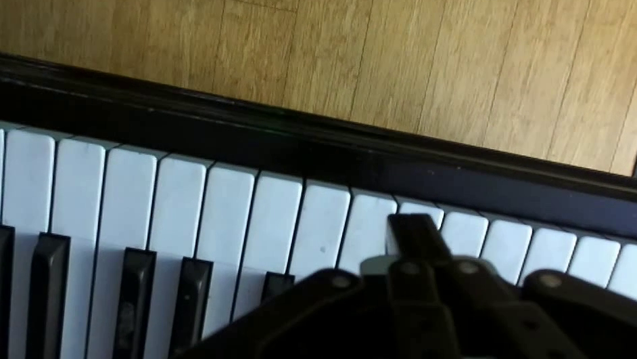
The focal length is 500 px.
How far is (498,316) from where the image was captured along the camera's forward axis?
0.099 m

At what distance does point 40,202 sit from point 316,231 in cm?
13.4

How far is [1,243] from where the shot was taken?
236 mm

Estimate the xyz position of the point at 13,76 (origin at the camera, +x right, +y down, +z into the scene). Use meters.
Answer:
(-0.152, -0.051, 0.247)

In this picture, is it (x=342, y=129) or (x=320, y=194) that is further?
(x=342, y=129)

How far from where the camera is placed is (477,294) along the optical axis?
0.113 meters

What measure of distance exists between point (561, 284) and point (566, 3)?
990 millimetres

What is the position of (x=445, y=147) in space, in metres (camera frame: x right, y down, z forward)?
(0.073, -0.018, 0.285)

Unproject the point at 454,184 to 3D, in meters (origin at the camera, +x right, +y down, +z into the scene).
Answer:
(0.070, 0.003, 0.256)

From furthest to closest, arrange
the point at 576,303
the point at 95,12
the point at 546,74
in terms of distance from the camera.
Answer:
1. the point at 546,74
2. the point at 95,12
3. the point at 576,303

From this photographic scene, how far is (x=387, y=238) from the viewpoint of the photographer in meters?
0.158

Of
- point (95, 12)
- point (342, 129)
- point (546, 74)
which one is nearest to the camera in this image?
point (342, 129)

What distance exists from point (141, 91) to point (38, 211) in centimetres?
8.1

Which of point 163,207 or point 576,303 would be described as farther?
point 163,207

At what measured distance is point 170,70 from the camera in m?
0.933

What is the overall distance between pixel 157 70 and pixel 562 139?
2.625 feet

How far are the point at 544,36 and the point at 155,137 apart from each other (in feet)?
2.980

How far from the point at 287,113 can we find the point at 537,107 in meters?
0.830

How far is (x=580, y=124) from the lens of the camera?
993mm

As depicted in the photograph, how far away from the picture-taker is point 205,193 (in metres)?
0.241

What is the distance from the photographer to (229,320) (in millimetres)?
255

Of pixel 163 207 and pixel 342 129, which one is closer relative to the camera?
pixel 163 207

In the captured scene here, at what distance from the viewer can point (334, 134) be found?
0.269 metres
